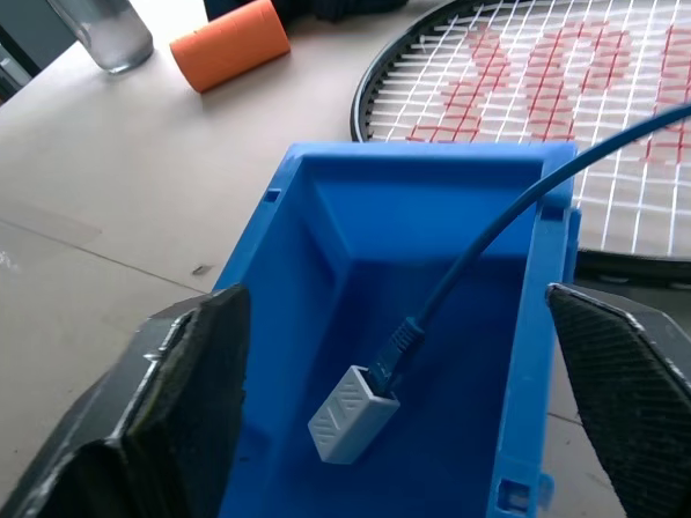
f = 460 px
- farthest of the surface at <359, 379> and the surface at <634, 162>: The surface at <634, 162>
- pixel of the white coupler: <352, 414>
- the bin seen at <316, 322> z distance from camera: 23.6 cm
